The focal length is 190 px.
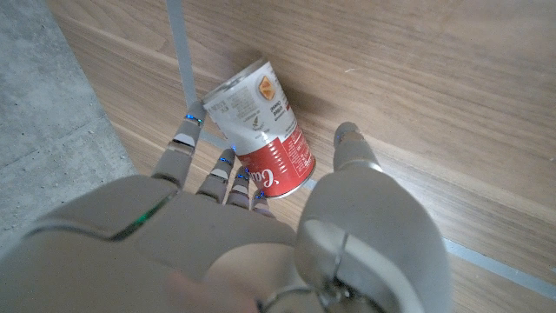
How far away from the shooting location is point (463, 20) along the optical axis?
113mm

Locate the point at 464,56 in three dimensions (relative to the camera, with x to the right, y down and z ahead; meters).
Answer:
(0.120, -0.061, 0.122)

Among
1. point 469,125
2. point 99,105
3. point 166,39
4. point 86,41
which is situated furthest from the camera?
point 99,105

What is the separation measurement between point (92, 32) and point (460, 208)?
0.466m

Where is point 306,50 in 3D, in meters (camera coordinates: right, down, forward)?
(0.026, -0.084, 0.158)

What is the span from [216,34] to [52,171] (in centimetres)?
38.7

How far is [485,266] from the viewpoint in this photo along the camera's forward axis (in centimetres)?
20.9

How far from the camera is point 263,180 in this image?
0.170 m

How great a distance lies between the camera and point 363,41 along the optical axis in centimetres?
13.8

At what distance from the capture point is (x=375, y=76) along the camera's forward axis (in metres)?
0.148

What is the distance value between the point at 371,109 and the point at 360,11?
0.219 feet

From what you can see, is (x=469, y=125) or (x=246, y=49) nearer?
(x=469, y=125)

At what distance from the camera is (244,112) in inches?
5.75

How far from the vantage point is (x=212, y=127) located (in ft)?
0.864

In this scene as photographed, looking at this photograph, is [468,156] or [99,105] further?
[99,105]

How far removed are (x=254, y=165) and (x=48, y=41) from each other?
36.1 centimetres

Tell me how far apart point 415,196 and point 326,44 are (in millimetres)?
161

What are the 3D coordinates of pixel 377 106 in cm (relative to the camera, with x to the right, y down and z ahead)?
(8.6, -4.2, 16.0)

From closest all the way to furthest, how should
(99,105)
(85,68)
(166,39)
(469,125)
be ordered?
(469,125) < (166,39) < (85,68) < (99,105)

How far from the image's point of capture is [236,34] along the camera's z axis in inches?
6.86

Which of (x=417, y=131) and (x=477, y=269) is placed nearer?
(x=417, y=131)

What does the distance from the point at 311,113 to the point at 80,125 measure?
41.8cm

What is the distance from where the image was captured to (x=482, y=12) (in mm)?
108
